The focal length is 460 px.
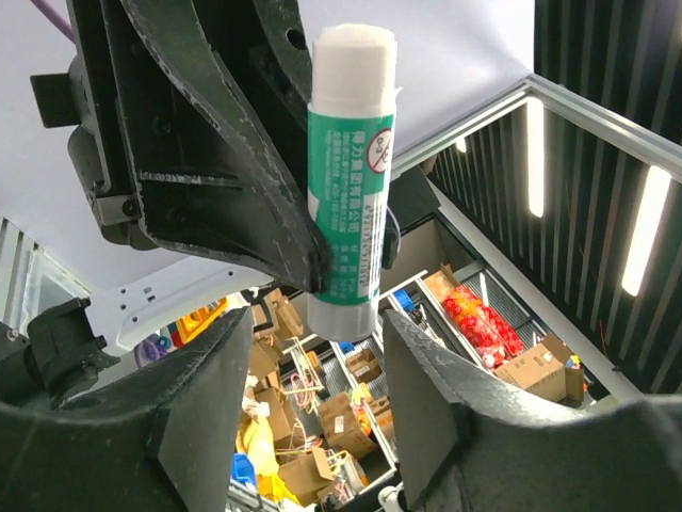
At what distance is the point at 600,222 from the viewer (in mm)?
3241

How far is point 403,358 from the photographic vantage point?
0.100 m

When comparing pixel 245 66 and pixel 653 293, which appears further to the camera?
pixel 653 293

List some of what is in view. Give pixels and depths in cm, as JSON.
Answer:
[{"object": "green-and-white glue stick", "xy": [351, 160], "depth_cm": 10.0}]

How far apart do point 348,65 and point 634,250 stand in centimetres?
354.3

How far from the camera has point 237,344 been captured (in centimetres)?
10.9

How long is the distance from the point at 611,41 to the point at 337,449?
10.825ft

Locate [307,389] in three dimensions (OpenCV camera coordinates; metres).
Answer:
(-0.303, 1.195, 4.071)

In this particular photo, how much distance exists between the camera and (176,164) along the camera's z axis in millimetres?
155

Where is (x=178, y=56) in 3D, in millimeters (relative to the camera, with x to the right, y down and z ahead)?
(-45, -55, 125)

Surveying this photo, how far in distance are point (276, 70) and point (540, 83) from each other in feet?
2.918

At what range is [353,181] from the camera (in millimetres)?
103

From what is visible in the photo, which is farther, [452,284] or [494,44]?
[452,284]

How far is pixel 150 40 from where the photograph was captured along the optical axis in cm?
12.4

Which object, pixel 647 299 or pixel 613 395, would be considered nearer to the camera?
pixel 647 299

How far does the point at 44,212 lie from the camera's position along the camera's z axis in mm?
702

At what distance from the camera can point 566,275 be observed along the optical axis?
399.5 cm

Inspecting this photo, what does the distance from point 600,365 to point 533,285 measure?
879 mm
